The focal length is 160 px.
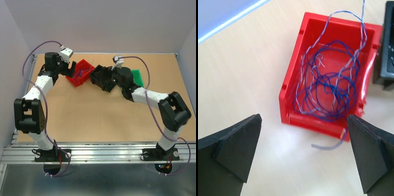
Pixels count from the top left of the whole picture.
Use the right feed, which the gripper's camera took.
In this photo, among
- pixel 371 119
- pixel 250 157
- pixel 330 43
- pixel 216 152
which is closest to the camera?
pixel 216 152

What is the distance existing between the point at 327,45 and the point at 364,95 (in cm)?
13.6

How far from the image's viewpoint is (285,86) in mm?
244

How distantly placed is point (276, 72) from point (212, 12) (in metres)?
0.177

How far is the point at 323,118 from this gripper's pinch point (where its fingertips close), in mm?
145

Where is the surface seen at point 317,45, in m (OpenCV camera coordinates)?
(0.042, -0.102, 0.311)

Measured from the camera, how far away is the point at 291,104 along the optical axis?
28.7 centimetres

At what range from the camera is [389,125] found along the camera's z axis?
0.872 ft

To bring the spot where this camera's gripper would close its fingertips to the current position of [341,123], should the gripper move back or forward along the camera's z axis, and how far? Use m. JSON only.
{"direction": "forward", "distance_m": 0.130}

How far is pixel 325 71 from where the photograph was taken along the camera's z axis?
306 millimetres

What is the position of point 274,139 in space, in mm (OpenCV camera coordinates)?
(-41, 79, 305)

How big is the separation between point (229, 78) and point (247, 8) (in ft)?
0.531

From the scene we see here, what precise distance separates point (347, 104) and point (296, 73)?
10.7 cm

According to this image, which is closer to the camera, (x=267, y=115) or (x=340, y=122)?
(x=340, y=122)

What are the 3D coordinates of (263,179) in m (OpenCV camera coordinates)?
(-0.059, 0.151, 0.297)

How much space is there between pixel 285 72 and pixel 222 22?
7.34 inches

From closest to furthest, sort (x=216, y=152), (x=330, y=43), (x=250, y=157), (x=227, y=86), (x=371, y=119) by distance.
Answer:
1. (x=216, y=152)
2. (x=250, y=157)
3. (x=371, y=119)
4. (x=330, y=43)
5. (x=227, y=86)

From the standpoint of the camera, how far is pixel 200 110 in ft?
1.144

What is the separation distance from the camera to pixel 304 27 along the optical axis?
24.8cm

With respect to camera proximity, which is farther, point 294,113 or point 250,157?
point 294,113

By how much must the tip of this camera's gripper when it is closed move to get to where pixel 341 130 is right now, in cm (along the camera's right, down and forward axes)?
(6.5, 3.3, 9.6)

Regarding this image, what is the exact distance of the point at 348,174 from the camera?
0.878 ft

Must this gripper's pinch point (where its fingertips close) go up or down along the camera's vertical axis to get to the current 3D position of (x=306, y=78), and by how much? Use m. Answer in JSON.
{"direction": "up", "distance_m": 0.056}

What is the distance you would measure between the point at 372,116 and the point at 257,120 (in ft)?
0.705

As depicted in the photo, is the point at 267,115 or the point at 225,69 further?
the point at 225,69

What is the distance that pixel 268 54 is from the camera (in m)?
0.341

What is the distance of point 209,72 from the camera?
0.361 meters
